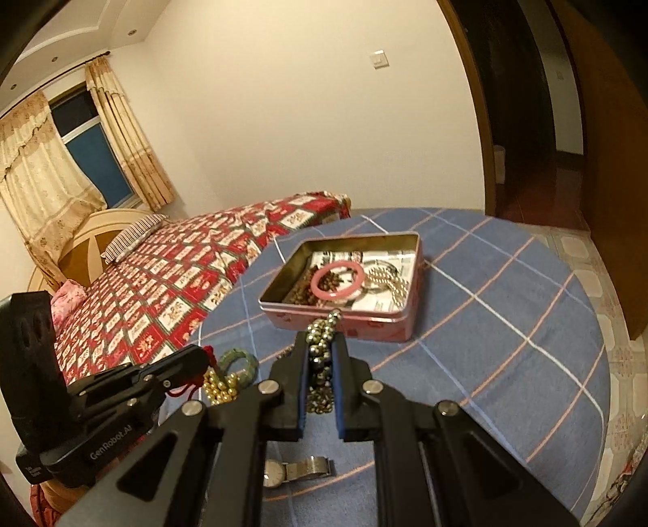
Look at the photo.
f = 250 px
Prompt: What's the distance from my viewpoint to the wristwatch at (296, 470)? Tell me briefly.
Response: I'd estimate 0.173 m.

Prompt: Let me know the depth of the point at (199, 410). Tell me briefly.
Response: Maybe 0.062 m.

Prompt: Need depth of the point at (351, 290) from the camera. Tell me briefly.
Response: 0.322 m, roughly.

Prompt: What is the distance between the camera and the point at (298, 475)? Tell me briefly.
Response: Estimated at 0.167 m.

